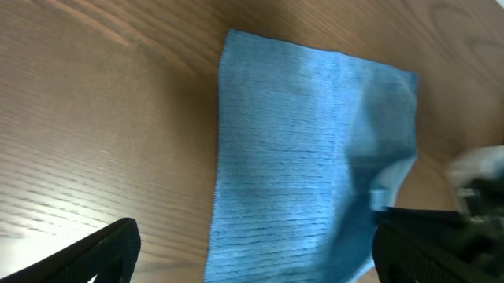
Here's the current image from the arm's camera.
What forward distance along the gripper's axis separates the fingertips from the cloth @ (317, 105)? 23.1 centimetres
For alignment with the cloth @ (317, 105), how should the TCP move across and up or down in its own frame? 7.8 centimetres to the right / 2.6 centimetres down
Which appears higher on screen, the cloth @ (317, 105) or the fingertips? the cloth @ (317, 105)
